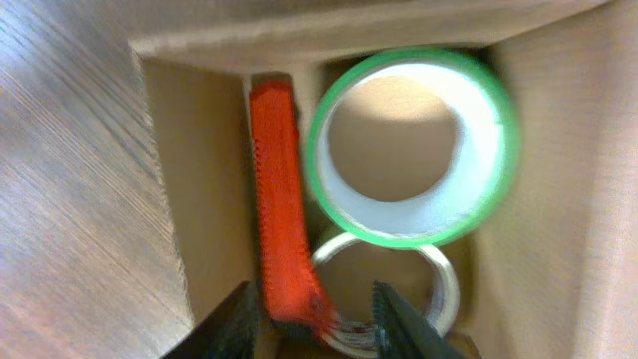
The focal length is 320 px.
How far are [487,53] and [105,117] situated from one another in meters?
0.226

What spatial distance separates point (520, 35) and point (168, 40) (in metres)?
0.130

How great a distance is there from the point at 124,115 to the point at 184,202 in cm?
12.2

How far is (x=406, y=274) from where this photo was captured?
8.45 inches

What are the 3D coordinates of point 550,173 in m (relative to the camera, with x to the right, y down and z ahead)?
(0.088, -0.002, 0.120)

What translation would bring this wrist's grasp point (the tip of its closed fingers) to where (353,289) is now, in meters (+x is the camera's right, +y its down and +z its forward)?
(0.026, 0.041, 0.126)

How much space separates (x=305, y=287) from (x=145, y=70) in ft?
0.477

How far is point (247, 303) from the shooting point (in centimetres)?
8.1

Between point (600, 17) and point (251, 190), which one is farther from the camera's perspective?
point (251, 190)

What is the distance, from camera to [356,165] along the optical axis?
19.9 cm

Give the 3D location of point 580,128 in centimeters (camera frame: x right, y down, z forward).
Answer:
(8.5, -1.6, 10.3)

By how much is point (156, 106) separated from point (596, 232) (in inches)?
5.82

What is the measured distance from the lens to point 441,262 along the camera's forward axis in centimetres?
18.4

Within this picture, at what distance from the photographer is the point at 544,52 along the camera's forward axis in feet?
0.376

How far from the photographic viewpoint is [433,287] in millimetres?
214

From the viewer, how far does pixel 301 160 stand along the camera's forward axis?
0.190m

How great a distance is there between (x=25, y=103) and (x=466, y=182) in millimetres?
276

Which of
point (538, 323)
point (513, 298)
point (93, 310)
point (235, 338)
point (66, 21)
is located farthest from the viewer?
point (93, 310)

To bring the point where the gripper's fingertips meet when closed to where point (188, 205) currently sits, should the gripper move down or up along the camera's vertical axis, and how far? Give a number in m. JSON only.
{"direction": "up", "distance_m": 0.024}

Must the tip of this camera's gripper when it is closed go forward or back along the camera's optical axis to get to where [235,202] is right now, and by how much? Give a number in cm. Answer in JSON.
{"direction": "forward", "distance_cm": 7.5}

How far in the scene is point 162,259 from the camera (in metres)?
0.230

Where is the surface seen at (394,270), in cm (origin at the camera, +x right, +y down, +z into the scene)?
(5.2, 6.1, 21.5)

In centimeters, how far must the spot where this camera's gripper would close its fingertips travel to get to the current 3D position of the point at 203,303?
6.3

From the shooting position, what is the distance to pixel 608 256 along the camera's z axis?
10.2 cm

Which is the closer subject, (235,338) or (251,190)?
(235,338)

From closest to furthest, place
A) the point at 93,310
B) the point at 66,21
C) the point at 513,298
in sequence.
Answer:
the point at 513,298 → the point at 66,21 → the point at 93,310

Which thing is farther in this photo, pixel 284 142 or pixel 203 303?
pixel 284 142
